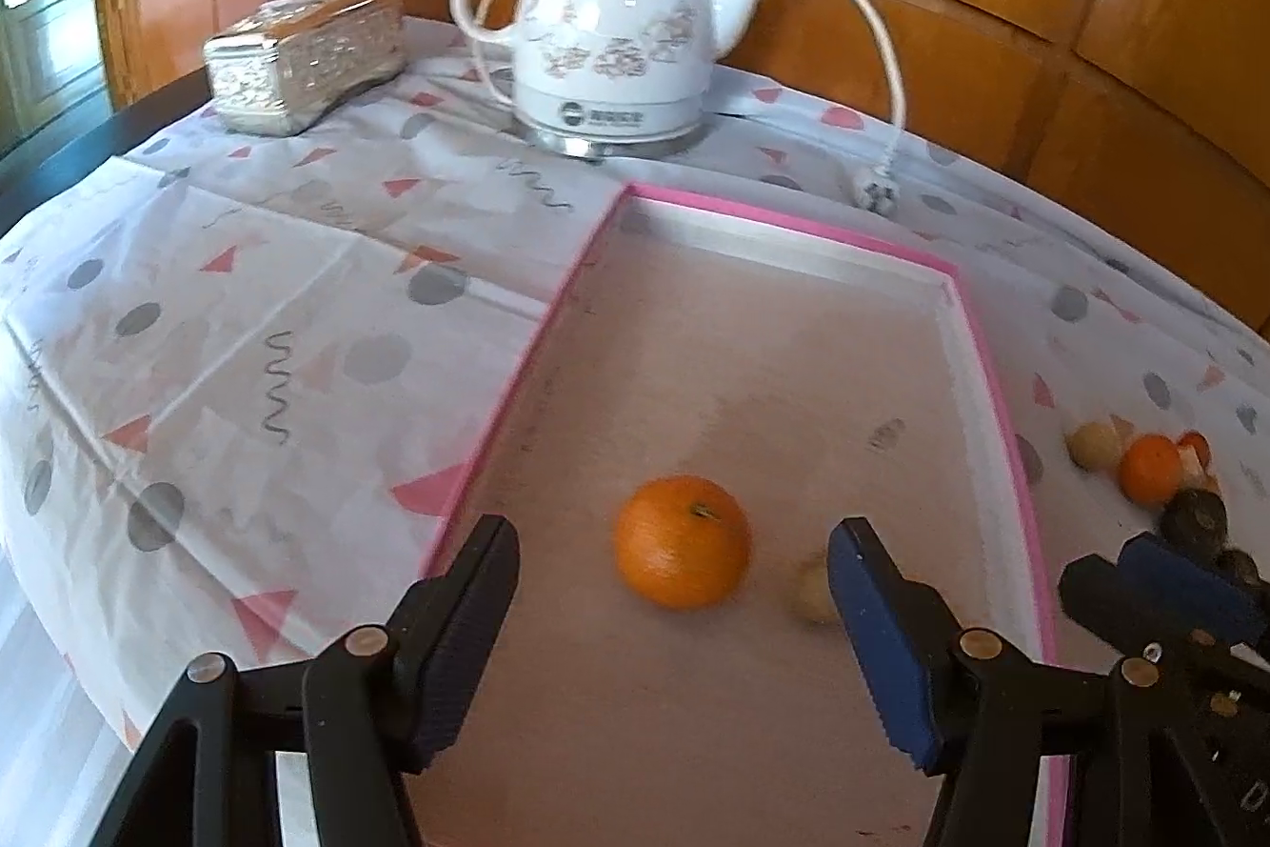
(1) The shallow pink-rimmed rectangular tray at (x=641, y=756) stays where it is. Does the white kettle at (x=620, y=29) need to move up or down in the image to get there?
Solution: Down.
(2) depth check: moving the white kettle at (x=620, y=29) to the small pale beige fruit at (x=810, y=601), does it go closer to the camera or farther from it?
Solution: Closer.
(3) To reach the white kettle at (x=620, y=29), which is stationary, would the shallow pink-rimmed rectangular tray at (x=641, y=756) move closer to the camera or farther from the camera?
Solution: Farther.
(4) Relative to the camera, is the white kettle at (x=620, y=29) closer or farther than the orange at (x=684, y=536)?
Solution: Farther.
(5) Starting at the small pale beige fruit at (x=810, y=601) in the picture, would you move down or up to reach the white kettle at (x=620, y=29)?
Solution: Up.
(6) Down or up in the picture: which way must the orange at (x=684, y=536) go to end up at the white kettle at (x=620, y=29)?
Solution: Up.
